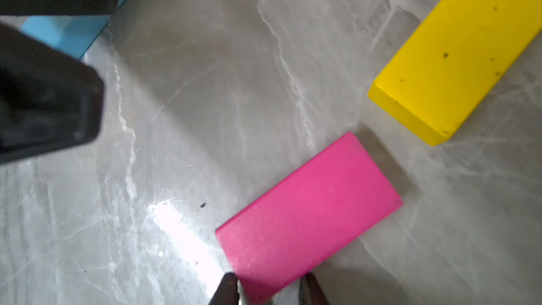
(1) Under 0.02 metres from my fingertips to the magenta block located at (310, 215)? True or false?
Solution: False
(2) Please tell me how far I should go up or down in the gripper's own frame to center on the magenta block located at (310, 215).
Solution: 0.027 metres up
